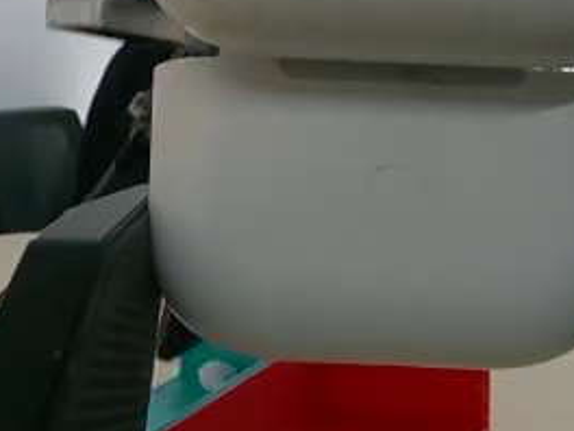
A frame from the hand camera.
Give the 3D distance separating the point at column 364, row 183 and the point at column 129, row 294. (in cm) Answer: It comes to 2.5 cm.
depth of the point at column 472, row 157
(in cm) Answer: About 8.4 cm.
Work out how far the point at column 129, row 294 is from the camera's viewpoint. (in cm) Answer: 8.3 cm or so.
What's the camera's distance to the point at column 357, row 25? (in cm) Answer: 7.8 cm, roughly.
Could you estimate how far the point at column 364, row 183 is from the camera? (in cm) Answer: Around 8.4 cm.
